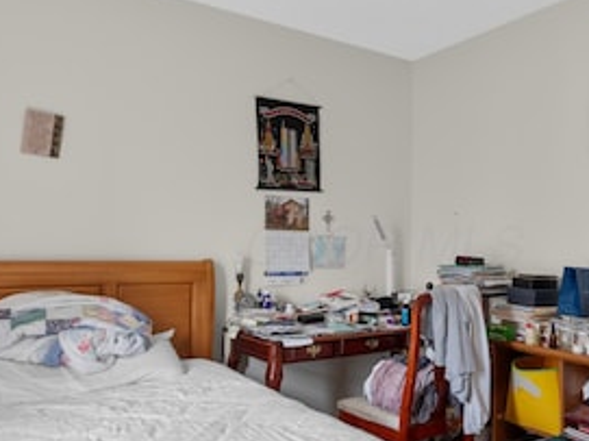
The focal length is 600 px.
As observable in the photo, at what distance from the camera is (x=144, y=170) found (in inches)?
123

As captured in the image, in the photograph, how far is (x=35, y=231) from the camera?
9.42 feet

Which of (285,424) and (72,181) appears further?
(72,181)

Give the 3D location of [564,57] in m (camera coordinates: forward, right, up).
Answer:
(2.91, 1.38, 0.83)

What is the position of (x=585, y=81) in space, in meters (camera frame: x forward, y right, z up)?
(2.78, 1.43, 0.68)

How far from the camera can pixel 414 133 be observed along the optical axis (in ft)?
12.9

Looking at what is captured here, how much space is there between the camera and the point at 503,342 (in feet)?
8.65

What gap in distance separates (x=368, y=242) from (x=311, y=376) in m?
0.89

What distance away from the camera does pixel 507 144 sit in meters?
3.23

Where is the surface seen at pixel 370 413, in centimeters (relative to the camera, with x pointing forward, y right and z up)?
(266, 36, -88)

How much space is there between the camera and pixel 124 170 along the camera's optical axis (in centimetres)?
307

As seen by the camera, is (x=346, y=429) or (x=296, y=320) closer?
(x=346, y=429)

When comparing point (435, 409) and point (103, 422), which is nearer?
point (103, 422)

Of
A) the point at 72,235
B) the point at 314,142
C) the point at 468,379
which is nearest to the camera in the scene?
the point at 468,379

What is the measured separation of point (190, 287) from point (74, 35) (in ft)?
4.22

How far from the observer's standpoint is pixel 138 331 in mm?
2588

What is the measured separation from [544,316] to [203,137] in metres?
1.94

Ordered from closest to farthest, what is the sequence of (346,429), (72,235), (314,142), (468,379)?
(346,429)
(468,379)
(72,235)
(314,142)

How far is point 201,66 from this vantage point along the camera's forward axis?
328 centimetres

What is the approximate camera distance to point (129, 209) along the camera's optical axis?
10.1 ft

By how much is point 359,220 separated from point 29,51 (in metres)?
1.91

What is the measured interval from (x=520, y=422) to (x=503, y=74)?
1.88m

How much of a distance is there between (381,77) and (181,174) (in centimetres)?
148
